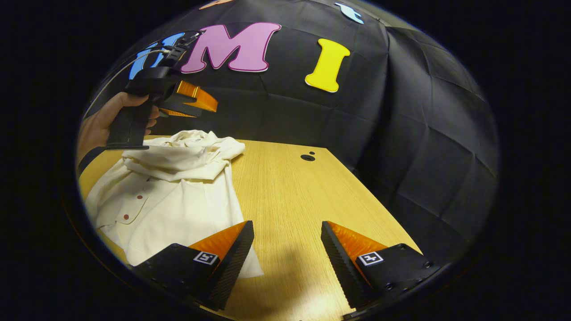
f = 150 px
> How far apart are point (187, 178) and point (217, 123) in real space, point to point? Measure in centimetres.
Roughly 36 centimetres.
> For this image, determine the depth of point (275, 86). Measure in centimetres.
Point (275, 86) sits about 46 centimetres away.
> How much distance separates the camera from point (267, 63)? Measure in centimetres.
39 centimetres.
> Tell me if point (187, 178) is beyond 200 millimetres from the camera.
Yep
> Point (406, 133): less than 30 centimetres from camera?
Nope
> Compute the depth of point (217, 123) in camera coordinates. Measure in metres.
Depth: 0.52 metres.
